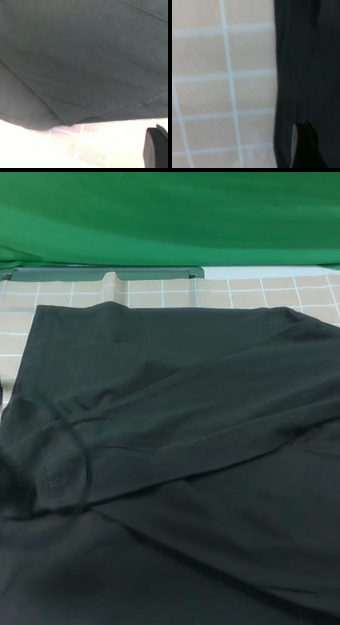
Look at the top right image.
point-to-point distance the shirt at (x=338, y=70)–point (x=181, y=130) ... 14.4 cm.
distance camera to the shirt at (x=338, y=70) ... 16.9 cm.
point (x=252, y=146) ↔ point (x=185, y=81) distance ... 8.6 cm.
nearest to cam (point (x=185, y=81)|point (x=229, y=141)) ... Point (x=185, y=81).
